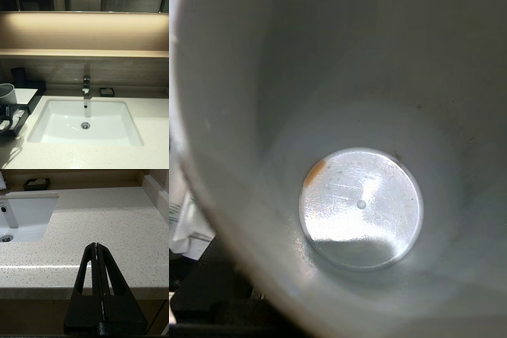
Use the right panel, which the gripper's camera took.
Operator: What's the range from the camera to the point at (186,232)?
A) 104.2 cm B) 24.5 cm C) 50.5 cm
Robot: B) 24.5 cm
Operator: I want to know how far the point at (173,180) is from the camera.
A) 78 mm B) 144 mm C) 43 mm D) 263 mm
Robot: D) 263 mm
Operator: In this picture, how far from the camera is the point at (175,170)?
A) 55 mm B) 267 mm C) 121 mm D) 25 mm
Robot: B) 267 mm
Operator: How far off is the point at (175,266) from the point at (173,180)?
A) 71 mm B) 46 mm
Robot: A) 71 mm
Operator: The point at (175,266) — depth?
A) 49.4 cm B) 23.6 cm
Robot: B) 23.6 cm
